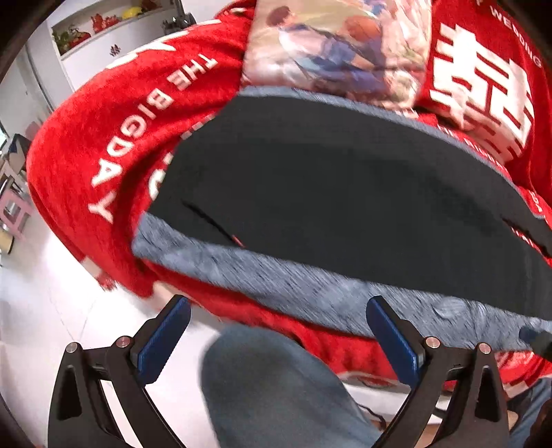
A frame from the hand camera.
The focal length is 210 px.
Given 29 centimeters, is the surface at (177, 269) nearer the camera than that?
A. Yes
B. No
A. Yes
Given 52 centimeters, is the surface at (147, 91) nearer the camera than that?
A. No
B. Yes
B. Yes
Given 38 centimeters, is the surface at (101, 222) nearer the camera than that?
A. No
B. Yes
B. Yes
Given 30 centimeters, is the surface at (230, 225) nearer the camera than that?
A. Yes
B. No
A. Yes
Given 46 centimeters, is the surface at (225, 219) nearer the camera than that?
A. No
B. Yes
B. Yes
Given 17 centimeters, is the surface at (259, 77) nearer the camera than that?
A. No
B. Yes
A. No
